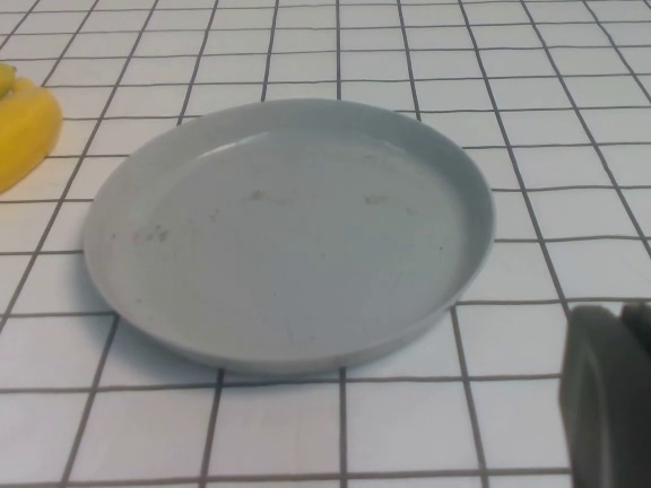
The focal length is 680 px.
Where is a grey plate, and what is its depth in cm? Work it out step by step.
Position in the image: (284, 229)
Edges: (87, 268), (492, 206)
Apparent size = sqrt((492 - 87)^2 + (268 - 206)^2) = 410 px
Actual size: about 18.8 cm
Depth = focal length * actual size / apparent size = 680 * 18.8 / 410 = 31.2 cm
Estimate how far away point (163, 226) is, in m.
0.343
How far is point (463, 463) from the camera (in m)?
0.249
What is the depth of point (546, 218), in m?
0.353
